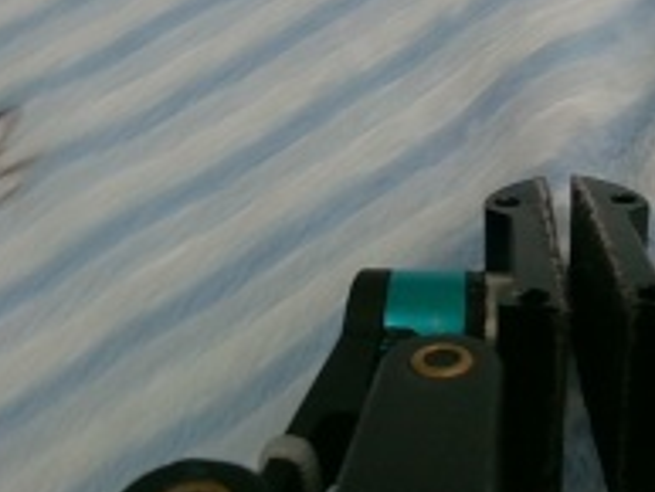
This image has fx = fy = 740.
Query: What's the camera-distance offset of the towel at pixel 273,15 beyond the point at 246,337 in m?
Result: 0.027 meters
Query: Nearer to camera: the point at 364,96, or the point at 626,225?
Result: the point at 626,225
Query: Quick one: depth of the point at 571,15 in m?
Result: 0.127 meters
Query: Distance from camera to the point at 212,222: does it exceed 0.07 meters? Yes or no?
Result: yes
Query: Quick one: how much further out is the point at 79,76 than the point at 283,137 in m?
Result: 0.023 meters
